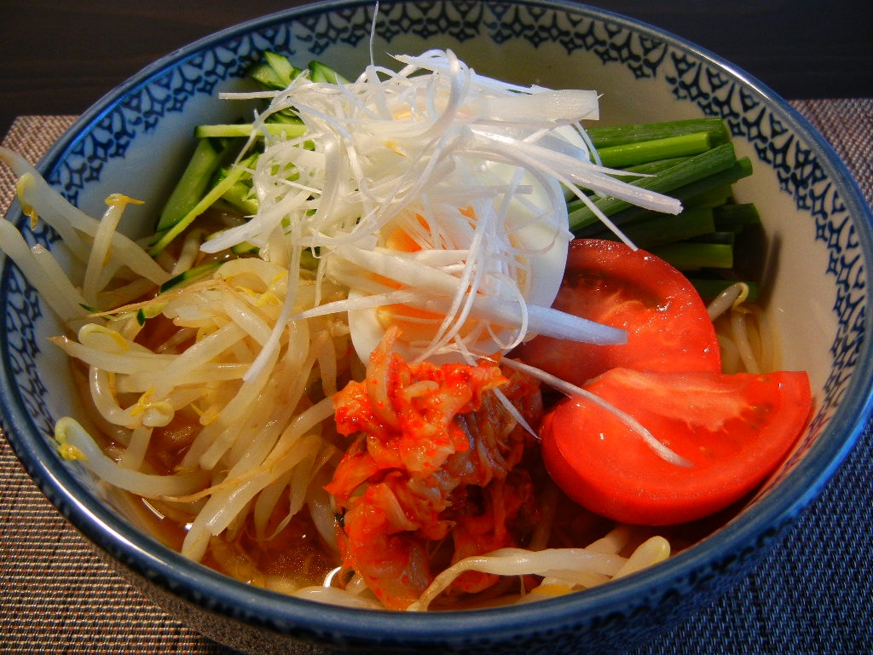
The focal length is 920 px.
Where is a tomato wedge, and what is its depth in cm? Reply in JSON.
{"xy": [682, 424], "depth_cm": 21.1}
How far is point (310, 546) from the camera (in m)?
0.227
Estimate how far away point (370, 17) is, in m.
0.289
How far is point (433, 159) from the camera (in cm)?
20.6
